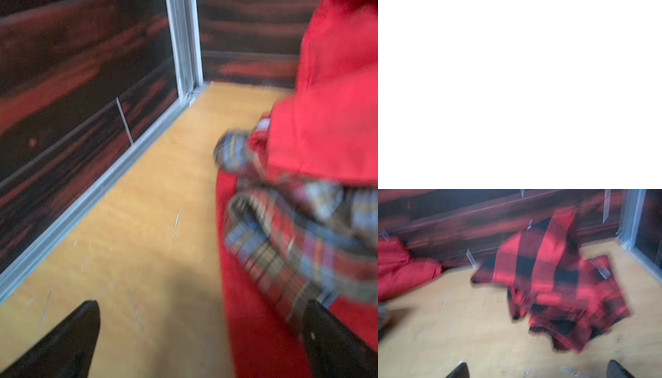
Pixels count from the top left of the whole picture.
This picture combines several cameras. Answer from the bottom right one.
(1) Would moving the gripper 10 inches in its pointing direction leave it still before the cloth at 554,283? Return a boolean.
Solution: False
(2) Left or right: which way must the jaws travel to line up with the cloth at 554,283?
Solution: right
